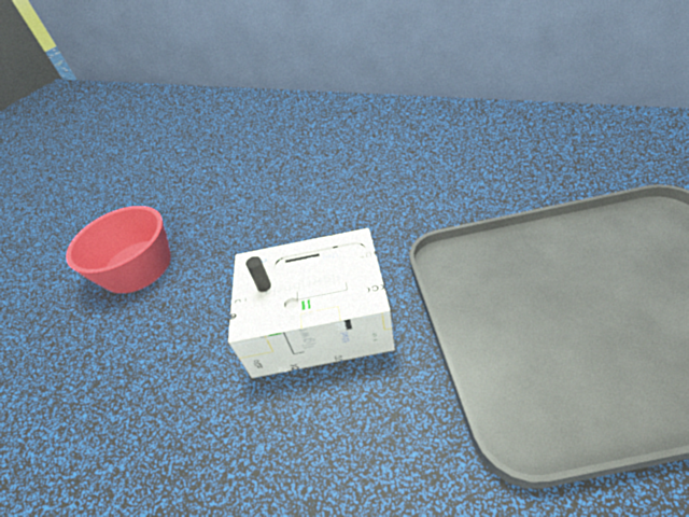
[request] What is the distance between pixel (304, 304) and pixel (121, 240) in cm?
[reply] 29.8 centimetres
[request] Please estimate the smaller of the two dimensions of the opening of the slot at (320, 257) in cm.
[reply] 2.3 centimetres
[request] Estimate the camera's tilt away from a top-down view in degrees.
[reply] 44 deg
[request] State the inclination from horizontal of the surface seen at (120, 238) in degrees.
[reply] 75 deg
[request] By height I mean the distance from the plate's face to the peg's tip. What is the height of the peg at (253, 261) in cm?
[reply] 3.1 centimetres
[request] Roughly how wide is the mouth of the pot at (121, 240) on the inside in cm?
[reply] 9.6 centimetres
